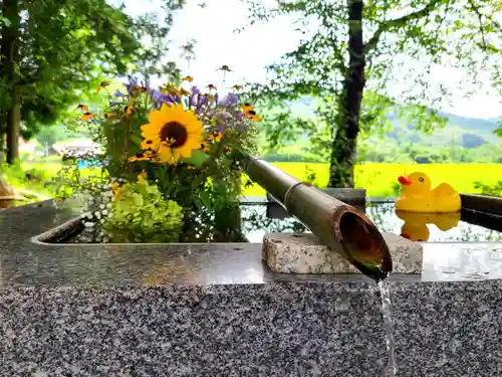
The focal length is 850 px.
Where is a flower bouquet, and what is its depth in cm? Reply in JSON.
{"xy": [162, 163], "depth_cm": 173.5}
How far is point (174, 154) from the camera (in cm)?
166.9
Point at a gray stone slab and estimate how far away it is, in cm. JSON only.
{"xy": [328, 259], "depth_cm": 129.5}
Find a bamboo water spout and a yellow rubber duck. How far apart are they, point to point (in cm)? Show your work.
Bamboo water spout: at (325, 218), depth ≈ 123.4 cm
Yellow rubber duck: at (426, 196), depth ≈ 239.4 cm
Difference across the image ≈ 38.7 cm
Depth difference = 239.4 - 123.4 = 116.0 cm
Straight-line distance = √(difference across the image² + depth difference²) = √(38.7² + 116.0²) = 122.3 cm
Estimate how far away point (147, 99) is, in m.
1.79
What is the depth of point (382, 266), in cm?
124.9
